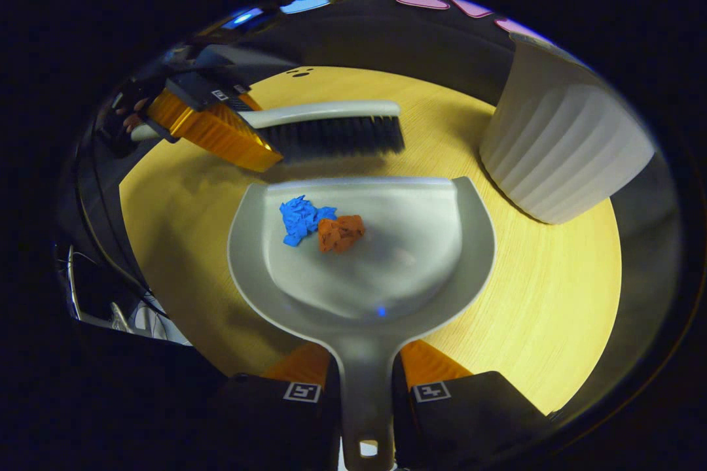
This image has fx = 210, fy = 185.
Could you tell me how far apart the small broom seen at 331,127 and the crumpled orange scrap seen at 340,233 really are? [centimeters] 10 cm
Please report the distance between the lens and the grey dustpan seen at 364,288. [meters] 0.16 m
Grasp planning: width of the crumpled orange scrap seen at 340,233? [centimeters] 4 cm
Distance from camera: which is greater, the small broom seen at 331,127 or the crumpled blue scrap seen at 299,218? the crumpled blue scrap
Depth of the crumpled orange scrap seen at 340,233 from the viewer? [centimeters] 17 cm
